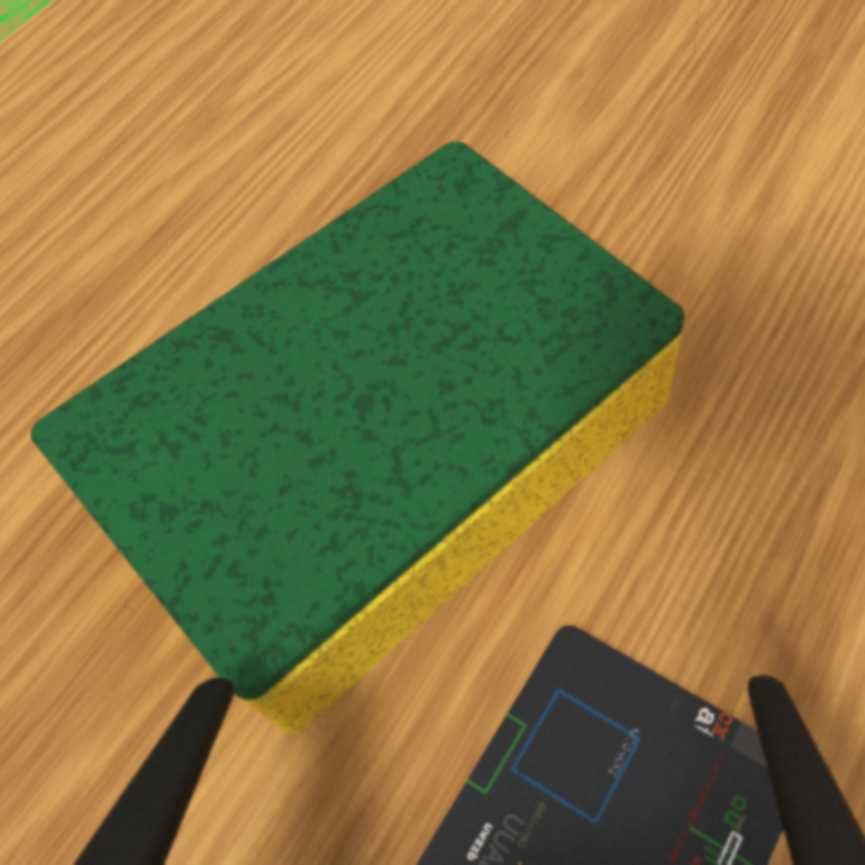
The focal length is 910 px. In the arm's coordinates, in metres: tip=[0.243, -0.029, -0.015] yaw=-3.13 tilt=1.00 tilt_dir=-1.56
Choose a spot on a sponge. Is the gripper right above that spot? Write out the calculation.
Sponge: at (364, 424)
Spot straight below the gripper: (504, 740)
Gap right in the picture ≈ -0.025 m
Gap up in the picture ≈ 0.051 m
Picture right, in the arm's axes = (cos(yaw), sin(yaw)) = (cos(-3.13), sin(-3.13)) = (-1.000, -0.012)
Picture up, in the arm's axes = (-sin(yaw), cos(yaw)) = (0.012, -1.000)
Move = gap right · picture right + gap up · picture up = -0.025 · (-1.000, -0.012) + 0.051 · (0.012, -1.000) = (0.026, -0.051) m
Goal = tip + move = (0.243, -0.029) + (0.026, -0.051) = (0.269, -0.080) m
Length of the move = √(0.026² + (-0.051)²) = 0.057 m
Lined up (within 0.02 m)? 0.057 ≥ 0.02, so no
